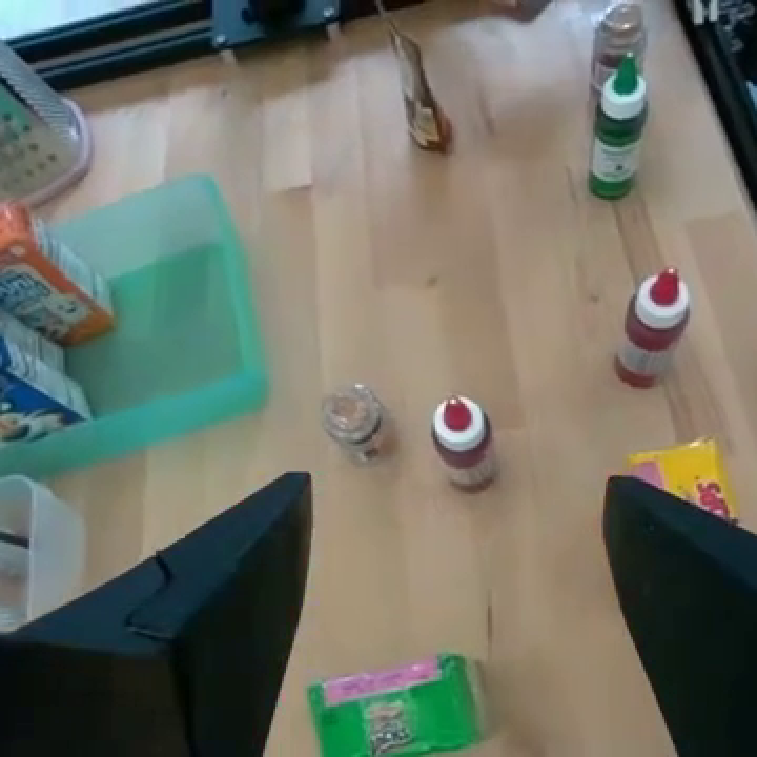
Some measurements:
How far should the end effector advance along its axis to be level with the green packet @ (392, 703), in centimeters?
The green packet @ (392, 703) is 13.6 centimeters ahead.
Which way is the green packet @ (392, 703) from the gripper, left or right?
Left, no doubt.
